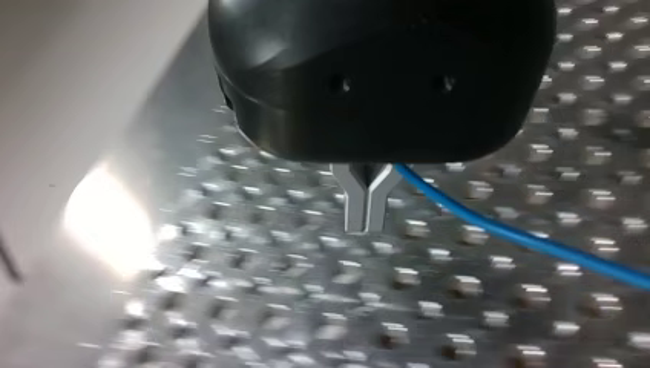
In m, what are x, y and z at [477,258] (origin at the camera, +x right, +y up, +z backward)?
(0.050, -0.020, -0.158)

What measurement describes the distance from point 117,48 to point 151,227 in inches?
5.80

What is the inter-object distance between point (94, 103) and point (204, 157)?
8.8cm

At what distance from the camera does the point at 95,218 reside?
0.203 m

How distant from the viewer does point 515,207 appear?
0.167 m

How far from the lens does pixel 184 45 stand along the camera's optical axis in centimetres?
27.0

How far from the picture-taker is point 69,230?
0.660 ft

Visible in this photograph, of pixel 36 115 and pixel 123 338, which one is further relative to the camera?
pixel 36 115

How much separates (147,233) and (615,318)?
17.0 centimetres

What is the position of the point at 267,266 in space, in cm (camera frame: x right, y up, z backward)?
(-2.3, -2.5, -17.2)

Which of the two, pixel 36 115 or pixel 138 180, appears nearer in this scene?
pixel 138 180

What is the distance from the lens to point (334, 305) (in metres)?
0.158

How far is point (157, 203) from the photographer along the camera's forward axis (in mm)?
201

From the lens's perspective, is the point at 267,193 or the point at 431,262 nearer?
the point at 431,262

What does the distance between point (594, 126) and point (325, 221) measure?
0.362 ft

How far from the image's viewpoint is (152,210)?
199 mm

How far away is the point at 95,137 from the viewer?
236mm
